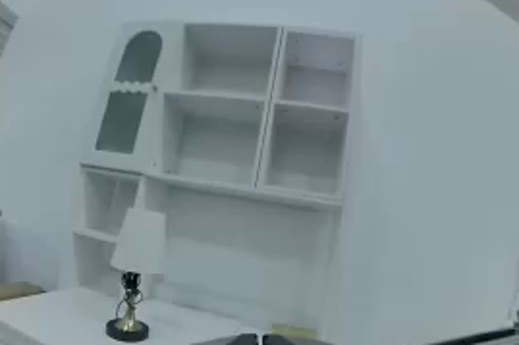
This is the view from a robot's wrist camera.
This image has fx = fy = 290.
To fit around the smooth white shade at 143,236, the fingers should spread 13.0 cm.
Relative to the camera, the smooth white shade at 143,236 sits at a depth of 76.9 cm.
